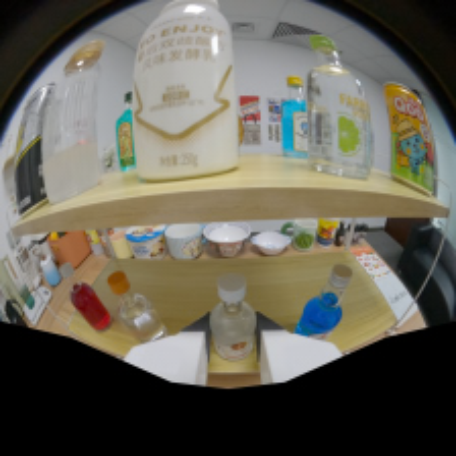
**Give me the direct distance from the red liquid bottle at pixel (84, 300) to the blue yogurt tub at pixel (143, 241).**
That's roughly 37.4 centimetres.

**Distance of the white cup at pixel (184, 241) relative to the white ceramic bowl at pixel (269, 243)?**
About 28.6 centimetres apart.

